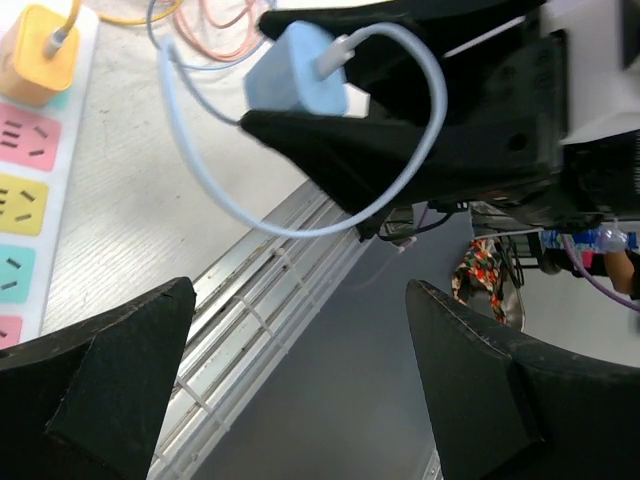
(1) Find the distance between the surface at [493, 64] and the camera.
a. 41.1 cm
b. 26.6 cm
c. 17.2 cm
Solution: c.
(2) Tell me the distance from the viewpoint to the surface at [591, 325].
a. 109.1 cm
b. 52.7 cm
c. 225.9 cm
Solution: c.
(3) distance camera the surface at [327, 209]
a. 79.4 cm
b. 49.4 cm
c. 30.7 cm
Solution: b.
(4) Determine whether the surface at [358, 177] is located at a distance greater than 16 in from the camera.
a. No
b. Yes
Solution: a.
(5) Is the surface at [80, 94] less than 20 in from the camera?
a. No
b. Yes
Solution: b.
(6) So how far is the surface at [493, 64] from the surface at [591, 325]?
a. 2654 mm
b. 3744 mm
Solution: a.
